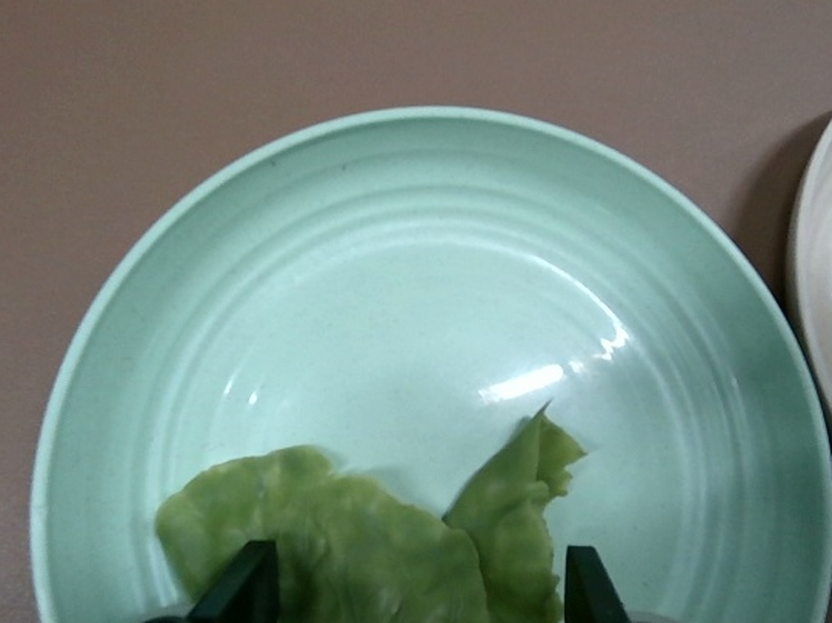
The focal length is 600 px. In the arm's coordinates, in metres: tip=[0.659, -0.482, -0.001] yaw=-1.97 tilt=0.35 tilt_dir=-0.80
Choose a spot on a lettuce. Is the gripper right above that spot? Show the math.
Lettuce: at (392, 582)
Where the gripper would land: (421, 582)
Offset right in the image ≈ -0.008 m
Offset up in the image ≈ 0.002 m
Image right, in the arm's axes = (cos(yaw), sin(yaw)) = (cos(-1.97), sin(-1.97)) = (-0.389, -0.921)
Image up, in the arm's axes = (-sin(yaw), cos(yaw)) = (0.921, -0.389)
Move = offset right × image right + offset up × image up = -0.008 × (-0.389, -0.921) + 0.002 × (0.921, -0.389) = (0.005, 0.007) m
Goal = tip + move = (0.659, -0.482) + (0.005, 0.007) = (0.664, -0.475) m
Distance to move = √(0.005² + 0.007²) = 0.009 m
Lined up (within 0.02 m)? 0.009 < 0.02, so yes
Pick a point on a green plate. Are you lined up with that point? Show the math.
Green plate: at (425, 291)
Where the gripper would land: (421, 582)
Offset right in the image ≈ 0.001 m
Offset up in the image ≈ 0.084 m
Image right, in the arm's axes = (cos(yaw), sin(yaw)) = (cos(-1.97), sin(-1.97)) = (-0.389, -0.921)
Image up, in the arm's axes = (-sin(yaw), cos(yaw)) = (0.921, -0.389)
Move = offset right × image right + offset up × image up = 0.001 × (-0.389, -0.921) + 0.084 × (0.921, -0.389) = (0.077, -0.034) m
Goal = tip + move = (0.659, -0.482) + (0.077, -0.034) = (0.736, -0.516) m
Distance to move = √(0.077² + (-0.034)²) = 0.084 m
Lined up (within 0.02 m)? 0.084 ≥ 0.02, so no
